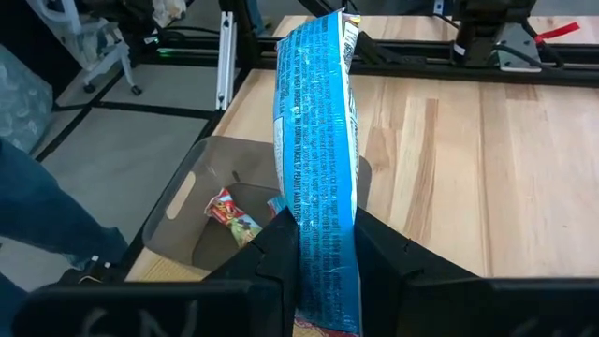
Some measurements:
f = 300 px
- How far off is the bright blue shiny-wrapped granola bar at (x=317, y=151) from whoever took this picture? Measure in cm. Roughly is fine. Use a full sentence.
- From the viewpoint of this photo, the bright blue shiny-wrapped granola bar at (x=317, y=151) is 9 cm away.
- How far does the camera sit from the surface at (x=372, y=248)? Measure in cm. Roughly is fine. Use a full sentence.
- The surface at (x=372, y=248) is at a depth of 8 cm.
- 500 cm: is the surface at (x=57, y=74) farther than that from the camera? (Y/N)
- N.
- How far are the surface at (x=102, y=48) and the bright blue shiny-wrapped granola bar at (x=317, y=151) from each other? Measure in cm. Roughly is fine. Use a full sentence.
- Going straight from the surface at (x=102, y=48) to the bright blue shiny-wrapped granola bar at (x=317, y=151) covers 277 cm.
- Quick check: how far is the surface at (x=57, y=74) from the surface at (x=279, y=128)? Measure in cm. Roughly is fine. Use a full sentence.
- distance from the surface at (x=57, y=74) to the surface at (x=279, y=128) is roughly 260 cm
- How far does the surface at (x=64, y=276) lie from the point of view of this shot? Measure in cm. Roughly is fine. Use a full sentence.
- The surface at (x=64, y=276) sits 30 cm from the camera.
